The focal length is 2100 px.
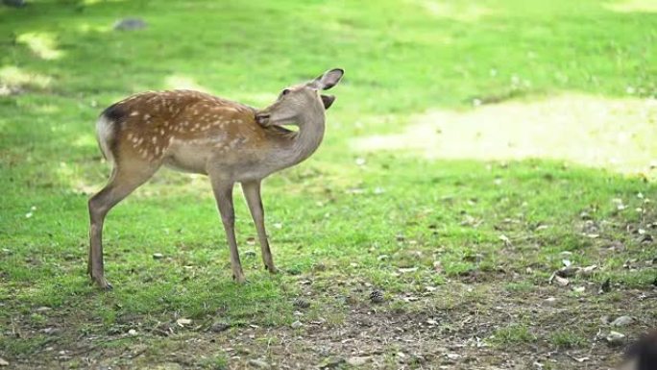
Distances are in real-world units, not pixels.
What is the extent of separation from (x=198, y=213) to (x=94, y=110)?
735cm

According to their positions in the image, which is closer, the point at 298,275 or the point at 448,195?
the point at 298,275

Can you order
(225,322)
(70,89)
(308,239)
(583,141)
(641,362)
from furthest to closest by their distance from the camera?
(70,89) > (583,141) > (308,239) > (225,322) > (641,362)

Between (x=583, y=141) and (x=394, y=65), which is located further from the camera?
(x=394, y=65)

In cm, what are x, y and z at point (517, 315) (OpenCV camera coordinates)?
(125, 87, 1391)

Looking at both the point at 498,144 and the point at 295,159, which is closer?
the point at 295,159

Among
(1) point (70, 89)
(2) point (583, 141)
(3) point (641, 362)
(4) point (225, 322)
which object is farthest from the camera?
(1) point (70, 89)

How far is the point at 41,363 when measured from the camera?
12523 mm

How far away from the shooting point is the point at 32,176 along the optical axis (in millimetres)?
21859

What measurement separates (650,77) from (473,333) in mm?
17988

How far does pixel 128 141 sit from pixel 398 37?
839 inches

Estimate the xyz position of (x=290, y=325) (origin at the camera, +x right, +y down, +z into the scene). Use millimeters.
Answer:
(-246, 910, 13617)

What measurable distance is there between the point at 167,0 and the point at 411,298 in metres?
26.2

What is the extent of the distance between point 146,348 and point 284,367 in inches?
38.0

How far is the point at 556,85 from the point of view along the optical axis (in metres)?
30.2

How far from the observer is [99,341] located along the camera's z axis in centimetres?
1309

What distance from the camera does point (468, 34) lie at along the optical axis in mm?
36500

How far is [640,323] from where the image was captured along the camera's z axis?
526 inches

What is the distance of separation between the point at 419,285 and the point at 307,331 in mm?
1910

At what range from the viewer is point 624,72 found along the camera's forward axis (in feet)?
103

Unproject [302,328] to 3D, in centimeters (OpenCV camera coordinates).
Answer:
(-17, 92, 1352)

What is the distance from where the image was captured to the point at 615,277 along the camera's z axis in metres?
15.2

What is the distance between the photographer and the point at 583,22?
124 feet
